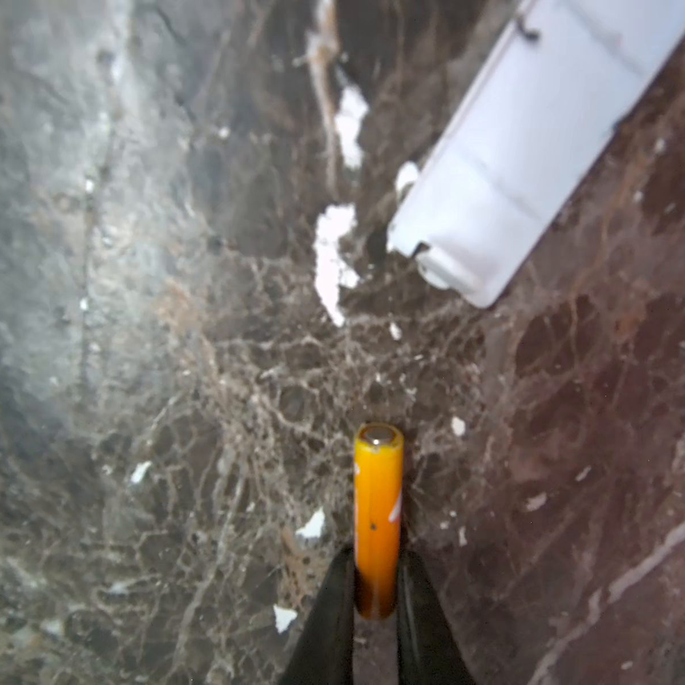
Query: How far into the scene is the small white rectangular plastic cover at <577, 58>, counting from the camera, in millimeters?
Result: About 66 mm.
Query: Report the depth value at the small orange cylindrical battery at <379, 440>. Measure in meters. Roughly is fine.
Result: About 0.08 m.
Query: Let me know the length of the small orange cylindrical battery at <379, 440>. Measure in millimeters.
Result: About 45 mm.
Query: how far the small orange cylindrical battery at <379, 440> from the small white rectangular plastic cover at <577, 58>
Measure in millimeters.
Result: About 74 mm.
